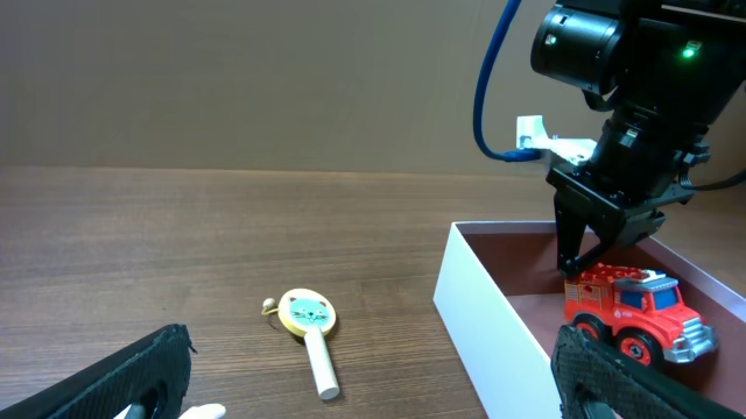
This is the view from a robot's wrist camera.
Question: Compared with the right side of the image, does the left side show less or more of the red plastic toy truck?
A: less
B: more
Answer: A

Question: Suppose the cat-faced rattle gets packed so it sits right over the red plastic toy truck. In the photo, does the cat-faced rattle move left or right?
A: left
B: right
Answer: B

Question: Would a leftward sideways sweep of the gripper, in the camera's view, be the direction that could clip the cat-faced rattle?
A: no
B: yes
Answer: B

